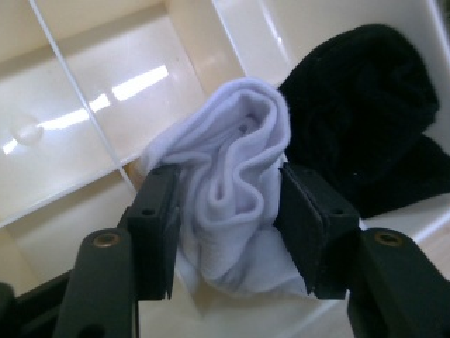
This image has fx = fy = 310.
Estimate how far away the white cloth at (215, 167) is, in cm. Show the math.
Physical span ~ 6.6 cm
Opposite edges: (209, 97), (227, 292)
Span in the image = sqrt((227 - 209)**2 + (292 - 97)**2) = 196 px
Depth = focal length * physical span / span in the image = 310 * 6.6 / 196 = 10.4 cm
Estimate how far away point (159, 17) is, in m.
0.149
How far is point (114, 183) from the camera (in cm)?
14.7
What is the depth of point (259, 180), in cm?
8.7
